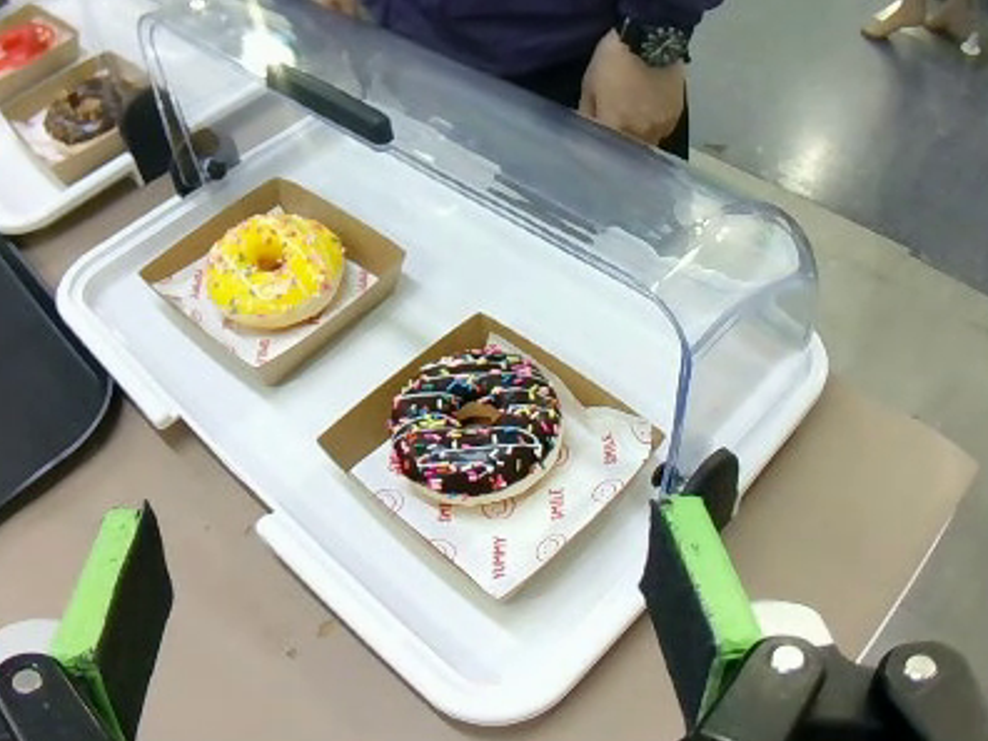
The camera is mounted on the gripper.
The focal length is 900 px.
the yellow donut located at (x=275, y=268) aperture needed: 95 millimetres
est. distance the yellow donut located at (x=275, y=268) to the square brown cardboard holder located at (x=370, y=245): 67 millimetres
